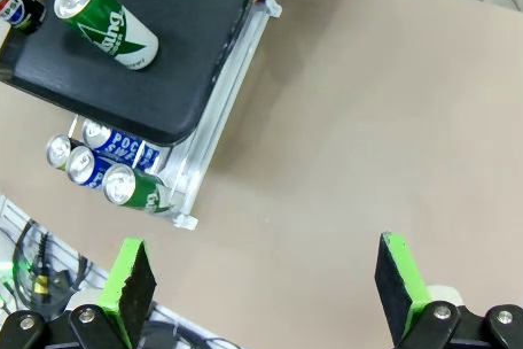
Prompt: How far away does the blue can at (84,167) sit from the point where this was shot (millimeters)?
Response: 513

